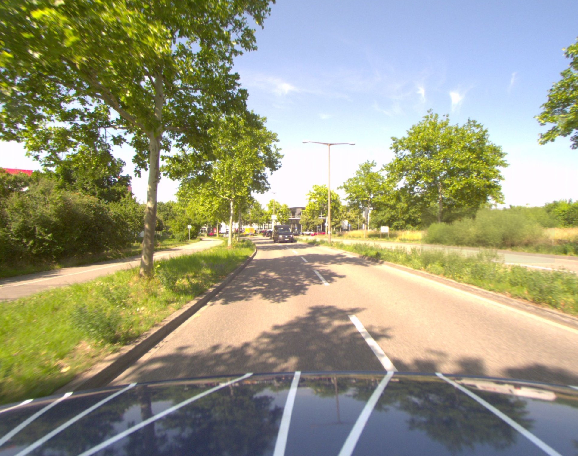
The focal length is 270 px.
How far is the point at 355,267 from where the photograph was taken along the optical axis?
1188cm

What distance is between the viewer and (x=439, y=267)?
849 cm

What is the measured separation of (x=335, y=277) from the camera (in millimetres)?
9690

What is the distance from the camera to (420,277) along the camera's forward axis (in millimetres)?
8344

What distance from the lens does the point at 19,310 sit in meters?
5.71

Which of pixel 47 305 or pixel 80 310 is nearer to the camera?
pixel 80 310

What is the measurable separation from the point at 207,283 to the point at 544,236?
1265 cm

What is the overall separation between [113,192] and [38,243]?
15.6 meters

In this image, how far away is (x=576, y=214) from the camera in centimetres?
3969

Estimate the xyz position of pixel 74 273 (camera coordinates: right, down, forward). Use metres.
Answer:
(-8.93, 1.90, 11.78)

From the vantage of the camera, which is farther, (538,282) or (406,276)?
(406,276)

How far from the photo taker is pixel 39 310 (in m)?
5.26

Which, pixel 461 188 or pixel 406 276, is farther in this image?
pixel 461 188

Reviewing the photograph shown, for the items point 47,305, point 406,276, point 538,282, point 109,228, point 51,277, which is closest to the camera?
point 538,282

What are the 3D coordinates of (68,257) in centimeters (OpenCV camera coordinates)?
(-1068, 147, 1377)

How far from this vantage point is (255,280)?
967 cm

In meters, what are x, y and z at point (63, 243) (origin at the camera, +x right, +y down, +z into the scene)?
(-10.01, 0.71, 12.64)

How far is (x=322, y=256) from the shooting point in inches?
689

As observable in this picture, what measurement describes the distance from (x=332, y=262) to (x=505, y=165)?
16073 mm

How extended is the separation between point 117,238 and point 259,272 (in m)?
12.3

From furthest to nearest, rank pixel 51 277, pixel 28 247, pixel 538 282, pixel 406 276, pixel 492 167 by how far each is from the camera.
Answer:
pixel 492 167 > pixel 28 247 > pixel 51 277 > pixel 406 276 > pixel 538 282

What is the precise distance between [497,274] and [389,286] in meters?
2.64

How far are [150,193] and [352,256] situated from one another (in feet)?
39.2
